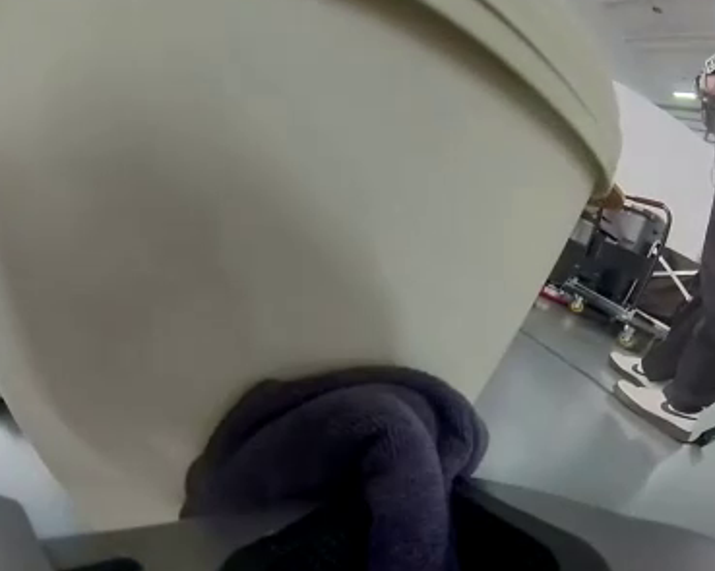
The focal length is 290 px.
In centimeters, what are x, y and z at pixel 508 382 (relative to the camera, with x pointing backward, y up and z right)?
(-65.5, -24.5, 38.7)

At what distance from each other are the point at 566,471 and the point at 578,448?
0.336 ft

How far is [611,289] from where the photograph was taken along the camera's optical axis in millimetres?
1925

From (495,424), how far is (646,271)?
4.993 ft

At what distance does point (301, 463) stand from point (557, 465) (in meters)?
0.569

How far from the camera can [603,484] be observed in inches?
13.91

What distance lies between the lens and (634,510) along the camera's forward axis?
11.37 inches

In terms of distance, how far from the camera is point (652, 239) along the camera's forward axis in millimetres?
1706

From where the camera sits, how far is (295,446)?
0.092 m

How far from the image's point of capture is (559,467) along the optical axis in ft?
1.301

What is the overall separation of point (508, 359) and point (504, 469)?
45.7 cm

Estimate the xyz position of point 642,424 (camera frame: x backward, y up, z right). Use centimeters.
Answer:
(-55.6, -39.7, 84.9)

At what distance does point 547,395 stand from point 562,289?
4.727 feet

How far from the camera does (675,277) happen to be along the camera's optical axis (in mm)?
1430

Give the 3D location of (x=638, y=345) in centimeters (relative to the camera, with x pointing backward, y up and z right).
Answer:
(-124.2, -30.6, 168.1)

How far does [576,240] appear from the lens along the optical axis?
1675 mm

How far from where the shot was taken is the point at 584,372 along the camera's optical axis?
0.804m
